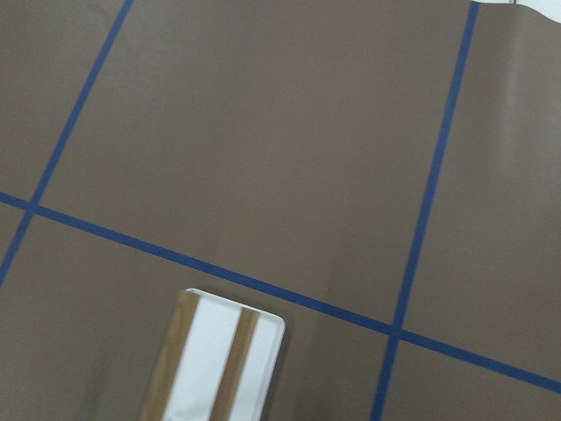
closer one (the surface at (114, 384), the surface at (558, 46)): surface at (114, 384)
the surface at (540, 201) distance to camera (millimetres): 427
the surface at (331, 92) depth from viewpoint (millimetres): 463
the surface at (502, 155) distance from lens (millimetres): 440
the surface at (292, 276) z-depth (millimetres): 417
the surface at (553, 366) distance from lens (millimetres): 390
